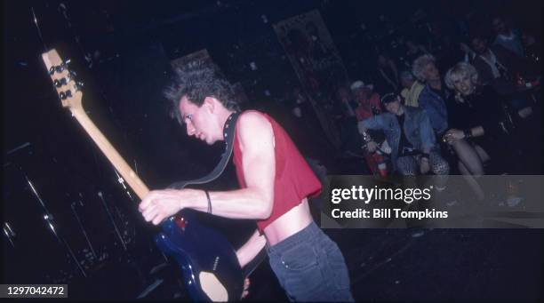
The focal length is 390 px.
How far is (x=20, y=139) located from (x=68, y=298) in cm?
199

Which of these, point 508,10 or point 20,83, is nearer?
point 20,83

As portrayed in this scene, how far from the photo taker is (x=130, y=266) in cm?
508

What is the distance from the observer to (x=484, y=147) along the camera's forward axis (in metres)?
4.57

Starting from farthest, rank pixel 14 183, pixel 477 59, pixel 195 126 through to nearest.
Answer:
pixel 477 59
pixel 14 183
pixel 195 126

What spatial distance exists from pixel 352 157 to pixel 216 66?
2.68 meters

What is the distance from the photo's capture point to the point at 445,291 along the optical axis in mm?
3340

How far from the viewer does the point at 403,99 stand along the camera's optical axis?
5.42m

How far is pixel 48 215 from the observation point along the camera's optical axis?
4656 mm

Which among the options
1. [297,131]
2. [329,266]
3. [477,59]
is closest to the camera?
[329,266]

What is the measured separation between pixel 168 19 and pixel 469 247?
5.21m

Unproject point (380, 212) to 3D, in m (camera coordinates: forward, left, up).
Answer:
(5.25, -1.45, -0.83)

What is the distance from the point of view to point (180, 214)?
7.14 ft

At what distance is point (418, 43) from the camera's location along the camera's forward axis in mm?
7777

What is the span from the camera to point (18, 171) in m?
4.59

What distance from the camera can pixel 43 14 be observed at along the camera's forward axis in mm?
4730

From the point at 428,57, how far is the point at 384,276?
289 centimetres

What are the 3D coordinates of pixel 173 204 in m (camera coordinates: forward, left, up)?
(1.75, 0.44, -0.24)

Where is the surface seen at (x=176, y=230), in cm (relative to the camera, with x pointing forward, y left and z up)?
(211, 52, -43)

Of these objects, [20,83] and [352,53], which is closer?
[20,83]

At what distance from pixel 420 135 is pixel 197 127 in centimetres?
343

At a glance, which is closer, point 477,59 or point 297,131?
point 477,59

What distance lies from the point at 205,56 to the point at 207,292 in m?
5.16
